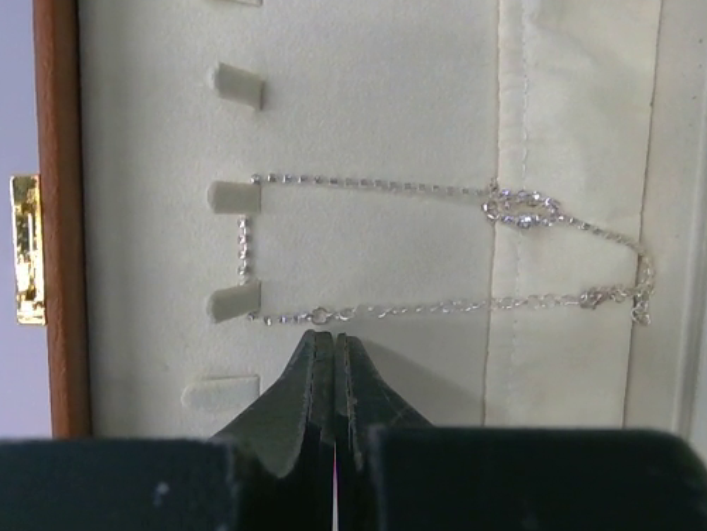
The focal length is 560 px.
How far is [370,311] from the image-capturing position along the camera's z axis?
15.6 cm

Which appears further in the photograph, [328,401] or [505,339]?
[505,339]

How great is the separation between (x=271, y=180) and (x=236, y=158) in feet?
0.036

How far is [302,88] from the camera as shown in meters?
0.148

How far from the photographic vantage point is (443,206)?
0.155 m

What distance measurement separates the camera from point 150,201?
0.146 meters

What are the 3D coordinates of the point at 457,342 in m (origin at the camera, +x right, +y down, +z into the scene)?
(0.030, 0.022, 0.161)

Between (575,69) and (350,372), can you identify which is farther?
(575,69)

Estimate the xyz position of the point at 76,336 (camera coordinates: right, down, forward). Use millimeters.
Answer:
(-72, 19, 142)

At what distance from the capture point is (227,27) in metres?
0.145

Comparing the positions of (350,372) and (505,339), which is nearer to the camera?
(350,372)

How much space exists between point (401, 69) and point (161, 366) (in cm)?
10.5

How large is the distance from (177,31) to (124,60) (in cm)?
1.5

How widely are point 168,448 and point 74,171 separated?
0.411 ft

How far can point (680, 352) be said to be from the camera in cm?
17.2

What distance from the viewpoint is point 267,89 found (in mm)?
147

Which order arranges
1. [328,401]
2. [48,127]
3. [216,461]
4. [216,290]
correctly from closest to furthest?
[216,461], [328,401], [48,127], [216,290]

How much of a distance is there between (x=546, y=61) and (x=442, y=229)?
0.055 m

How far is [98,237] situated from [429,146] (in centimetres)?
9.2

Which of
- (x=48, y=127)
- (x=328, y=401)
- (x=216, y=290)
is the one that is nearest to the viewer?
(x=328, y=401)

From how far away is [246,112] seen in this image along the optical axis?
0.147 metres

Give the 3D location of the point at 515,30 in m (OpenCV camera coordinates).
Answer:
(0.044, -0.064, 0.152)

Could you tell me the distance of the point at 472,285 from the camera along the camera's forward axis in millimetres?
159
